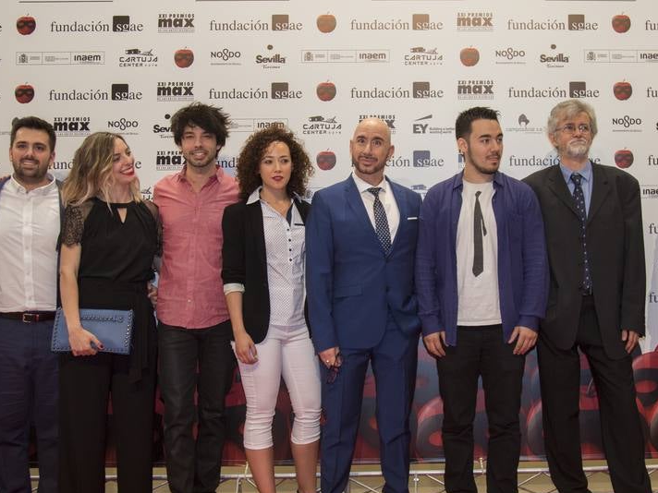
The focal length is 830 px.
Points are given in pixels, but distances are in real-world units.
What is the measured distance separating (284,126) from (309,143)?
359 mm

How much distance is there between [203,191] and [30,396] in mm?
1227

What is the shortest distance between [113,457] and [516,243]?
8.22 ft

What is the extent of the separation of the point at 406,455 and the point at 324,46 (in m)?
2.24

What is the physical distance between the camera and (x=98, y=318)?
3.68 metres

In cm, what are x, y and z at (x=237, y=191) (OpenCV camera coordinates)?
(-43, -26, 395)

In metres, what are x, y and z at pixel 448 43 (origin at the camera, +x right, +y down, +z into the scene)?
(0.67, -1.14, 4.62)

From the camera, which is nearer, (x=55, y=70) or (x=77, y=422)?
(x=77, y=422)

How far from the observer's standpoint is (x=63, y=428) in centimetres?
374

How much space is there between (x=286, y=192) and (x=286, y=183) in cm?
10

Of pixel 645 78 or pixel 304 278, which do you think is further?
pixel 645 78

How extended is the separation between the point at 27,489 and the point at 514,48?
3.36 meters

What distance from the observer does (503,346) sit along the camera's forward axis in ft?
12.3

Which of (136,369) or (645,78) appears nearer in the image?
(136,369)

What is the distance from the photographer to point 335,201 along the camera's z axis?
3.76 m

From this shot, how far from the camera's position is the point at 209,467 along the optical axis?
3.90m

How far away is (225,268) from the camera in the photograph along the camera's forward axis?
369 centimetres

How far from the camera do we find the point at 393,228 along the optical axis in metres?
3.78

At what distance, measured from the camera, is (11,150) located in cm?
382

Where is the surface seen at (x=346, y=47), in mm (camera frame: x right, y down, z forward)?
(96, -1116, 4617)

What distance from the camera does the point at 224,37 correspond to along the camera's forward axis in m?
4.65
